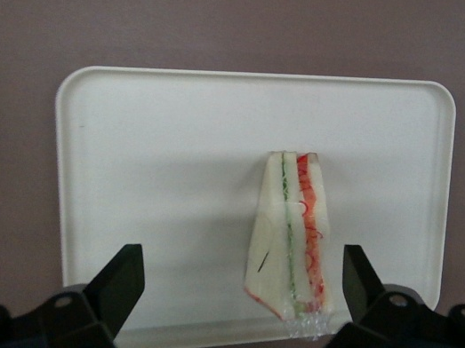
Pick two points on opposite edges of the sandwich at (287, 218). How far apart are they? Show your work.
Physical size: about 14.2 cm
Endpoints: (287, 152), (287, 320)
Size in the image = 320 - 152 = 168 px
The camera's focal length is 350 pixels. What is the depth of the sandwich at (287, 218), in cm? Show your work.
Distance = focal length * physical size / size in the image = 350 * 14.2 / 168 = 29.6 cm
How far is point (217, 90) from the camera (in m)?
0.310
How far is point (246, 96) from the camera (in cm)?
31.5
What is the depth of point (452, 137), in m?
0.351
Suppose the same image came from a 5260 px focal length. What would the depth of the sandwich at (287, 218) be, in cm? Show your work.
Distance = focal length * physical size / size in the image = 5260 * 14.2 / 168 = 444.6 cm
